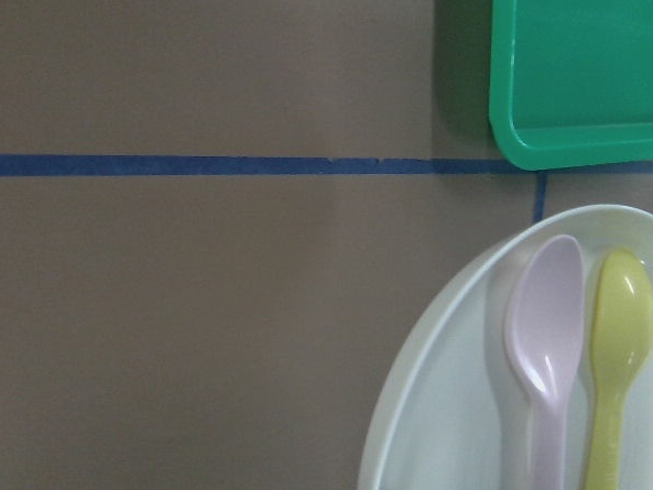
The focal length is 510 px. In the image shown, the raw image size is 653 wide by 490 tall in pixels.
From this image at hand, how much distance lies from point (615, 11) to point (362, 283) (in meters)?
0.263

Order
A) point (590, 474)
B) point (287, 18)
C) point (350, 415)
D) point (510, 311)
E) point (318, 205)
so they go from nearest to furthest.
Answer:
1. point (510, 311)
2. point (590, 474)
3. point (287, 18)
4. point (318, 205)
5. point (350, 415)

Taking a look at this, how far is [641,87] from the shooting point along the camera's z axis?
38.2cm

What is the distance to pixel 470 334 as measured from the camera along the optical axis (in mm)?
184

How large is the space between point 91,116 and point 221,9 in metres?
0.083

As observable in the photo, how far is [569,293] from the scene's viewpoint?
198mm

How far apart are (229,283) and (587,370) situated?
0.594 feet

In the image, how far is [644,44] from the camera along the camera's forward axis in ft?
1.227

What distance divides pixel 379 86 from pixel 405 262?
0.110 metres

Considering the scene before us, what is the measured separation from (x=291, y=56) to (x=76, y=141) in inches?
4.63

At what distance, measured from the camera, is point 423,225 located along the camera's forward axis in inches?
12.98

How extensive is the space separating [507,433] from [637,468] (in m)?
0.081

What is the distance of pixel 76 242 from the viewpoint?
0.250 m

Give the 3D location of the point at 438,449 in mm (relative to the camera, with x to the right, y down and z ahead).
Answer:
(39, 72, 179)

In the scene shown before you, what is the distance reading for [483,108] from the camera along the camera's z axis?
1.088 ft

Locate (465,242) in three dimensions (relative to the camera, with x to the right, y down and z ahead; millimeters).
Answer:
(94, -1, 346)

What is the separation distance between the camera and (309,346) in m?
0.313

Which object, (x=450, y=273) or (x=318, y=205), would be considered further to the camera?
(x=450, y=273)

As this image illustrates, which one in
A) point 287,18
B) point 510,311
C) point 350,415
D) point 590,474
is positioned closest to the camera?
point 510,311

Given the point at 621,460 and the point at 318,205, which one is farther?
the point at 318,205

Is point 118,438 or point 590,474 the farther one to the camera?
point 118,438

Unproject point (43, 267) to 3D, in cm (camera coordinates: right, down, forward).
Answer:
(-13.7, 1.1, 24.6)

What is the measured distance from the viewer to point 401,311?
335 millimetres
